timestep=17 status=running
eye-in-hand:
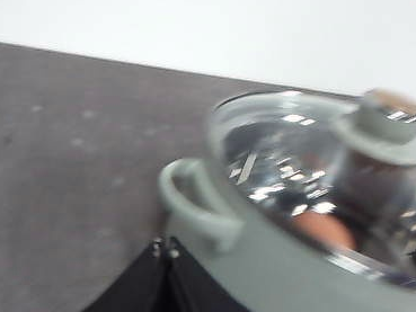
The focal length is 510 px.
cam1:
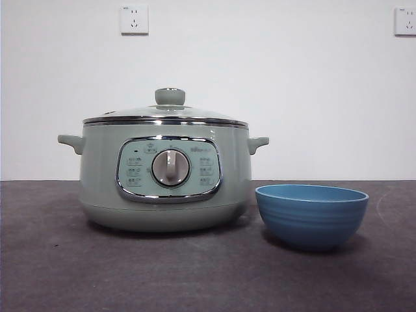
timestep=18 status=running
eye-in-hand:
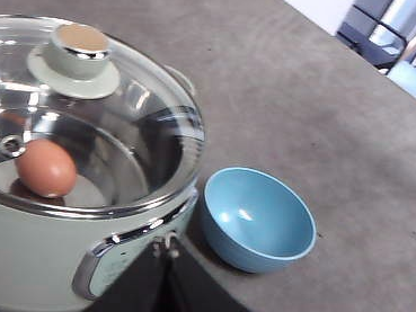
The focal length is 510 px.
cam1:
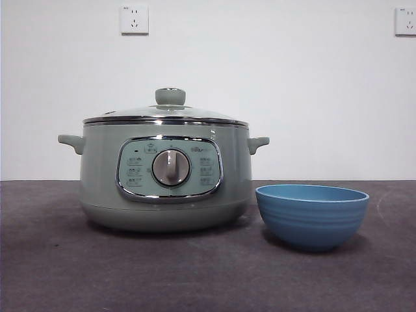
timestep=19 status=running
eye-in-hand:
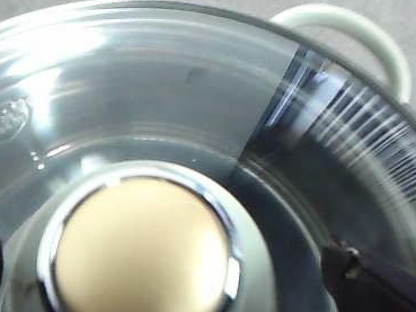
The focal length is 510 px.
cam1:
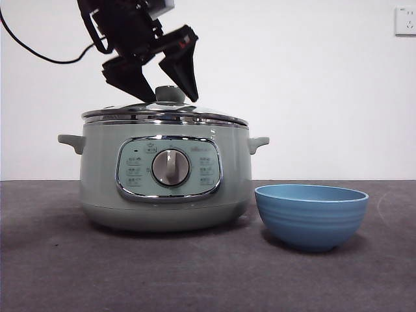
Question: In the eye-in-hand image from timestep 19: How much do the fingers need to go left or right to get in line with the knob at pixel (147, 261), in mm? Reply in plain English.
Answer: 4 millimeters to the left to line up with the knob at pixel (147, 261).

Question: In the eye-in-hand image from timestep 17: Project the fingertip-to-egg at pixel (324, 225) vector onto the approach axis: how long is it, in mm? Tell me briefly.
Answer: 236 millimeters.

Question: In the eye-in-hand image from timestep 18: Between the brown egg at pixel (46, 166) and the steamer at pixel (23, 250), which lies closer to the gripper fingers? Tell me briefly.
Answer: It's the steamer that's closer.

